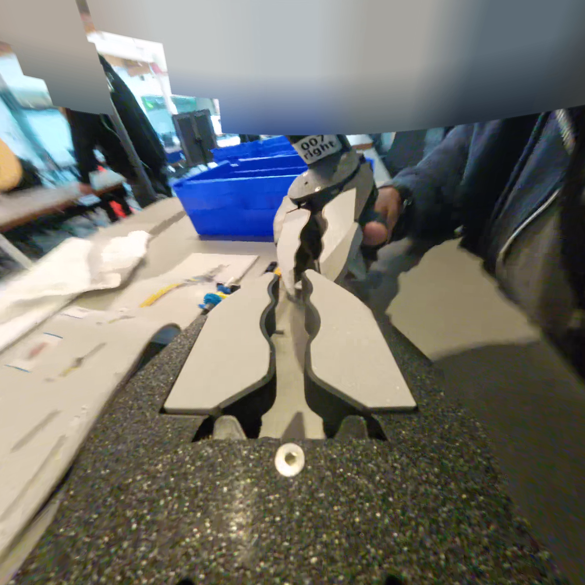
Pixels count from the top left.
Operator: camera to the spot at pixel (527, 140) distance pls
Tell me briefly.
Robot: Maybe 228 mm.
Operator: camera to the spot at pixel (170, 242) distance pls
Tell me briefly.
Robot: Maybe 489 mm.
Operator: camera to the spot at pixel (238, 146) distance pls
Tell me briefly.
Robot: Maybe 756 mm.
